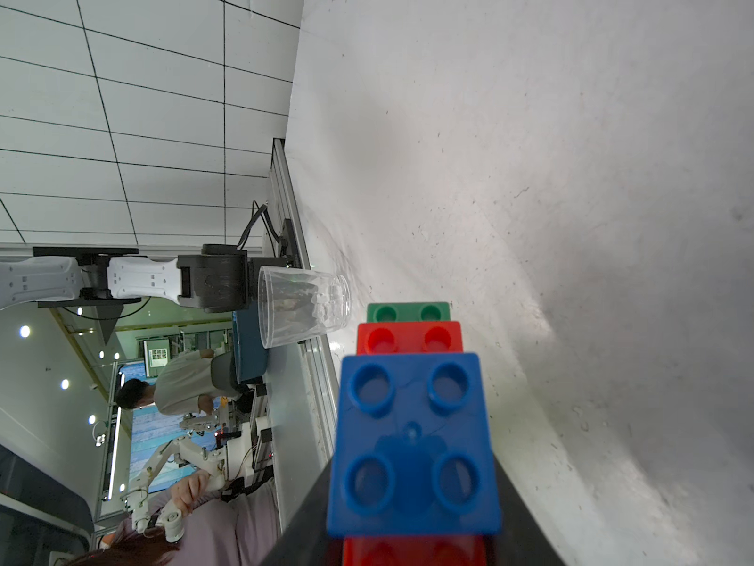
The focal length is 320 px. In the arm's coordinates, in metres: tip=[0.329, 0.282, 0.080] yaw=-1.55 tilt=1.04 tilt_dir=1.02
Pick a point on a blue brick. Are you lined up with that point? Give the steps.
Blue brick: pixel (412, 441)
Where the gripper would land if lowered straight down: (546, 413)
Offset right in the picture ≈ 0.024 m (measured in the arm's xy plane; from this camera angle, the point appears left of the landing spot)
Offset up in the picture ≈ 0.019 m (measured in the arm's xy plane; from this camera angle, the point appears below the landing spot)
Picture right, in the arm's axes = (cos(yaw), sin(yaw)) = (cos(-1.55), sin(-1.55)) = (0.021, -1.000)
Picture up, in the arm's axes = (-sin(yaw), cos(yaw)) = (1.000, 0.021)
Move = offset right × picture right + offset up × picture up = 0.024 × (0.021, -1.000) + 0.019 × (1.000, 0.021) = (0.020, -0.024) m
Goal = tip + move = (0.329, 0.282) + (0.020, -0.024) = (0.349, 0.258) m
Distance to move = √(0.020² + (-0.024)²) = 0.031 m
Lined up (within 0.02 m)? 0.031 ≥ 0.02, so no
